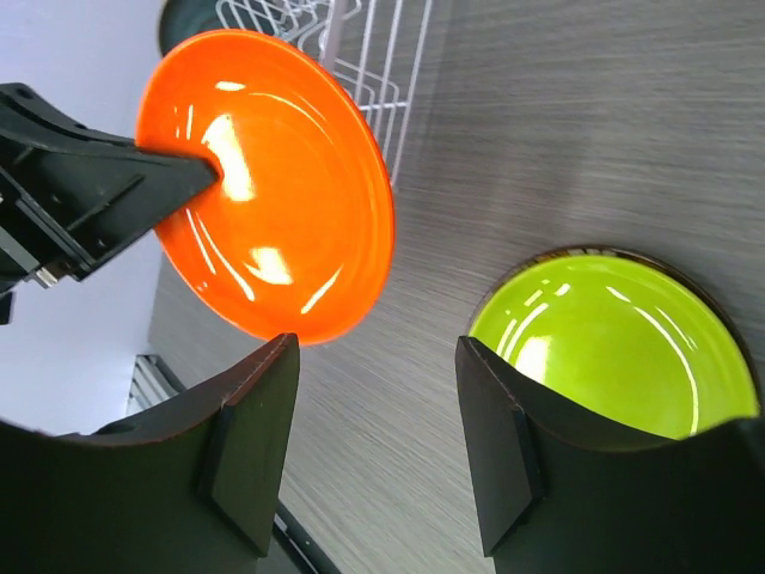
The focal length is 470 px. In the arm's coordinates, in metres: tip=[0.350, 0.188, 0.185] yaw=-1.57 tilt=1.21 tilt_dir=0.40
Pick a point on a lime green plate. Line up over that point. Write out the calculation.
Lime green plate: at (601, 328)
Going straight down, the gripper lands at: (582, 352)
Error right in the image ≈ 0.012 m
Error up in the image ≈ 0.013 m
Image right, in the arm's axes = (cos(yaw), sin(yaw)) = (cos(-1.57), sin(-1.57)) = (0.001, -1.000)
Image up, in the arm's axes = (-sin(yaw), cos(yaw)) = (1.000, 0.001)
Move = error right × image right + error up × image up = 0.012 × (0.001, -1.000) + 0.013 × (1.000, 0.001) = (0.013, -0.012) m
New position = tip + move = (0.350, 0.188) + (0.013, -0.012) = (0.363, 0.176) m
Length of the move = √(0.013² + (-0.012)²) = 0.018 m
Already lined up (within 0.02 m)? 0.018 < 0.02, so yes
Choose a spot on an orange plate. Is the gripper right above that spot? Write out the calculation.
Orange plate: at (282, 245)
Going straight down, the gripper lands at: (582, 352)
Error right in the image ≈ -0.095 m
Error up in the image ≈ 0.053 m
Image right, in the arm's axes = (cos(yaw), sin(yaw)) = (cos(-1.57), sin(-1.57)) = (0.001, -1.000)
Image up, in the arm's axes = (-sin(yaw), cos(yaw)) = (1.000, 0.001)
Move = error right × image right + error up × image up = -0.095 × (0.001, -1.000) + 0.053 × (1.000, 0.001) = (0.053, 0.095) m
New position = tip + move = (0.350, 0.188) + (0.053, 0.095) = (0.403, 0.283) m
Length of the move = √(0.053² + 0.095²) = 0.109 m
Lined up (within 0.02 m)? 0.109 ≥ 0.02, so no
